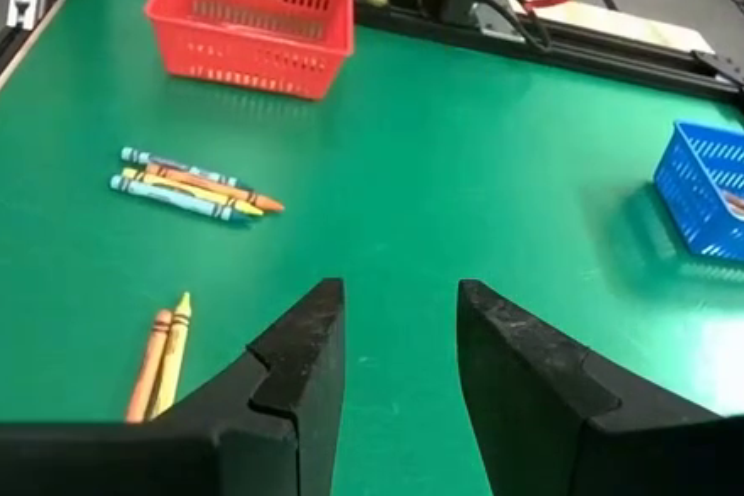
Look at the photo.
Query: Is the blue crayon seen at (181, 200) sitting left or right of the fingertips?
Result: left
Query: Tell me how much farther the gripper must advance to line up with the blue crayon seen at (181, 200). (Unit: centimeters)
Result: about 23.3 cm
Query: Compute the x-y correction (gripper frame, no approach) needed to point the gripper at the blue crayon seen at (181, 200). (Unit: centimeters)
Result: left by 12.3 cm, down by 5.8 cm
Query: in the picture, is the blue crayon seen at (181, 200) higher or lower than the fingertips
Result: higher
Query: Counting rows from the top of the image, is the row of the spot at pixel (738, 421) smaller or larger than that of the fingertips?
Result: larger
